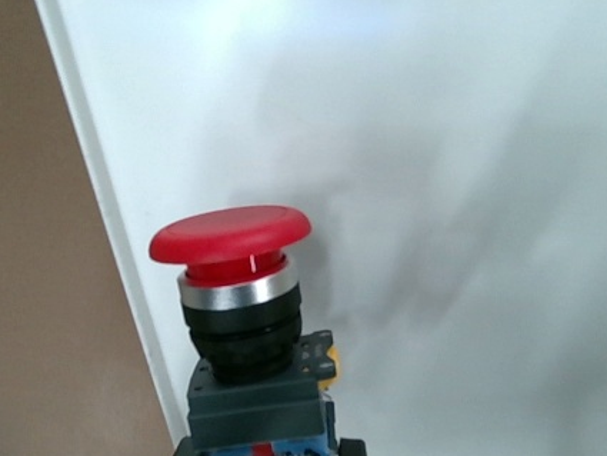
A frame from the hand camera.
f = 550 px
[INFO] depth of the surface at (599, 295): 21.1 centimetres
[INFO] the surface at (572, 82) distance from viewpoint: 18.6 centimetres
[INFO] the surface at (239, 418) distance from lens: 12.8 centimetres
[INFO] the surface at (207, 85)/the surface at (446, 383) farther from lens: the surface at (446, 383)
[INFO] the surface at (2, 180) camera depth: 23.9 centimetres
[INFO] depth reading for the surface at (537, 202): 20.0 centimetres
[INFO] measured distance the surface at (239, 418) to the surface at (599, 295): 15.6 centimetres
